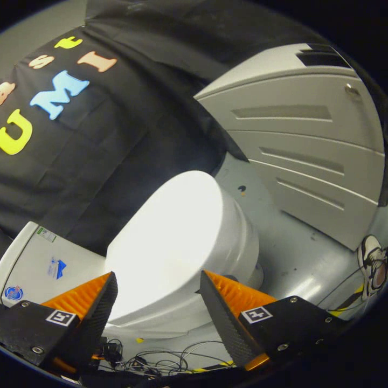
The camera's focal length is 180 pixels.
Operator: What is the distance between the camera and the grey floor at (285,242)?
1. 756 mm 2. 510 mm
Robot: 2.
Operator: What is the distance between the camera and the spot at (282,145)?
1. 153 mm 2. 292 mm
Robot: 2.
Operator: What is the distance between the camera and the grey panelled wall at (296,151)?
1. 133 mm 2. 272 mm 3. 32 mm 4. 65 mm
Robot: 2.
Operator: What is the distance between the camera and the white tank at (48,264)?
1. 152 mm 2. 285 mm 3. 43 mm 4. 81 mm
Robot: 2.
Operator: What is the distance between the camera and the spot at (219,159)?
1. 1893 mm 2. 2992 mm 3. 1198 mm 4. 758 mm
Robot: 3.
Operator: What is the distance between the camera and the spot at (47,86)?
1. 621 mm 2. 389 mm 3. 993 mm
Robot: 1.
